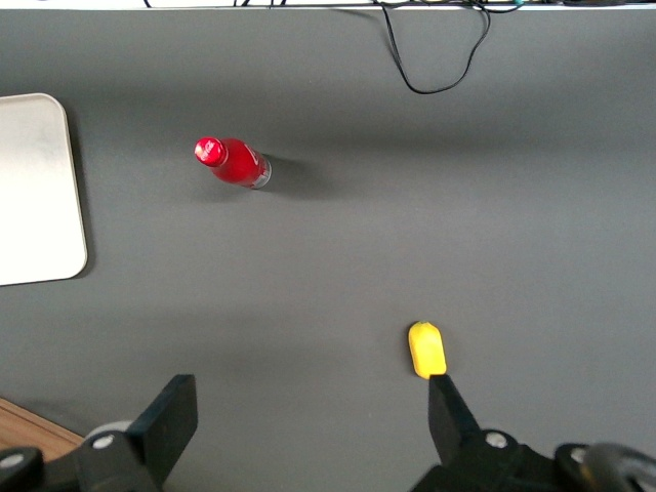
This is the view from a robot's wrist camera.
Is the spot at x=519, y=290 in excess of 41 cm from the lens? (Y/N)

Y

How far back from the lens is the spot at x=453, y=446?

roughly 11.2 cm

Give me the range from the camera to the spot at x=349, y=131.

roughly 59.3 cm

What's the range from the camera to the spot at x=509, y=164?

roughly 59.5 cm

